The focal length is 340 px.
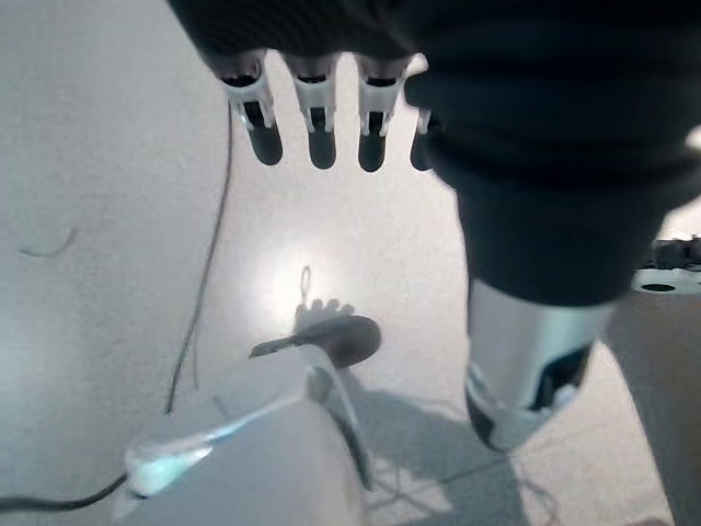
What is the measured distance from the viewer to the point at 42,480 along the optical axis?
43.6 centimetres

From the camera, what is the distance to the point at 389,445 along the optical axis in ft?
1.66

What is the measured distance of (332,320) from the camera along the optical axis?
53.3 centimetres

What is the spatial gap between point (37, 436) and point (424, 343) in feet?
1.79

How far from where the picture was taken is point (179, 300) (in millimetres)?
511

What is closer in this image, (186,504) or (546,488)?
(186,504)

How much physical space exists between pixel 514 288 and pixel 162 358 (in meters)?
0.53

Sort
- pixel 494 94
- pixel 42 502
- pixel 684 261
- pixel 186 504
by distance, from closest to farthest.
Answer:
pixel 494 94
pixel 186 504
pixel 42 502
pixel 684 261

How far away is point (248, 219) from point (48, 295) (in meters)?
0.30

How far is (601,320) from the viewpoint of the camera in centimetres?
8.3

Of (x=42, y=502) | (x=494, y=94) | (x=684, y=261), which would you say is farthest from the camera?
(x=684, y=261)

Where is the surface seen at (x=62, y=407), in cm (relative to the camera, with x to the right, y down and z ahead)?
(-39.6, 16.7, 45.9)

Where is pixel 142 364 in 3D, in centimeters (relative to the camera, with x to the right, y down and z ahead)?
(-30.4, 11.5, 48.5)

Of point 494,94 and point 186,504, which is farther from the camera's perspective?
point 186,504

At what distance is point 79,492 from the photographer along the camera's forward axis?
0.44 m

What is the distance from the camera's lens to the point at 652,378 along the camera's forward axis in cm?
60.4

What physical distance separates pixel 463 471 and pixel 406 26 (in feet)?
1.90

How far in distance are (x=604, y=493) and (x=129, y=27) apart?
112.6 cm

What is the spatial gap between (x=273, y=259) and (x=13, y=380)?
38.1 cm

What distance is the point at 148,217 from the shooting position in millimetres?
535

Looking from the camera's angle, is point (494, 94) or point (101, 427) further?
point (101, 427)

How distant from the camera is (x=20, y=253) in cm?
49.7

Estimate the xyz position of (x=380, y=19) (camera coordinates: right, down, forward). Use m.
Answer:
(0.005, -0.055, 0.071)
